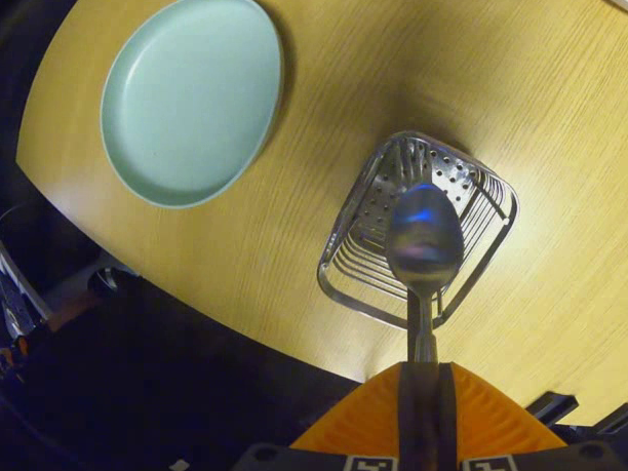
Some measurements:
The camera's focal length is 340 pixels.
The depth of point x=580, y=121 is 17.5 cm.
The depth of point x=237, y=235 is 30.8 cm.
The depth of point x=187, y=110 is 27.5 cm.
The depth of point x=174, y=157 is 29.6 cm.
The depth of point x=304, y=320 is 31.7 cm.
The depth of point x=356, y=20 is 20.7 cm.
